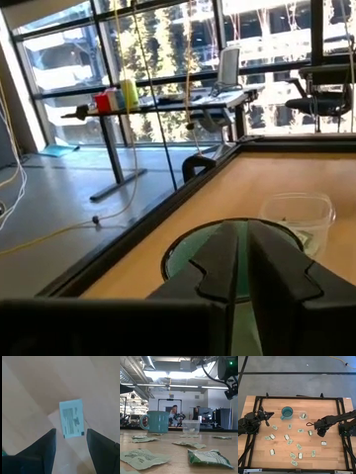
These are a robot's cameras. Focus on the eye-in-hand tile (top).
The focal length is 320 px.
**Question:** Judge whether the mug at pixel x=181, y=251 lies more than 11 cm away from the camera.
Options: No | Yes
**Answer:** Yes

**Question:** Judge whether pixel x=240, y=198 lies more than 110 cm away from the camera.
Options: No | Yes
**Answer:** No

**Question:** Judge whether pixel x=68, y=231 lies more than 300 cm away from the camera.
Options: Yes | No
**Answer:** No

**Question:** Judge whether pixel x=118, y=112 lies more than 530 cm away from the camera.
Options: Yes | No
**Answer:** No

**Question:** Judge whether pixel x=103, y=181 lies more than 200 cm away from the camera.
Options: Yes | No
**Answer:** Yes

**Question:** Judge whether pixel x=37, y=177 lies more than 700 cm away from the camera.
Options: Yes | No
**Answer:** No

